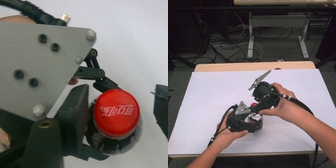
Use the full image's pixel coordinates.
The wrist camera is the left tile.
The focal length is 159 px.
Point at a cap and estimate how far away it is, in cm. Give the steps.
Pixel: (116, 113)
Edges: (116, 89), (116, 138)
Size in pixels = 138 - 89 = 49 px
Actual size ≈ 2.8 cm
Depth = focal length × actual size / size in pixels = 159 × 2.8 / 49 = 9.1 cm
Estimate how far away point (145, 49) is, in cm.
33.0
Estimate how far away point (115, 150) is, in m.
0.143
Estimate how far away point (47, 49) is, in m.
0.067
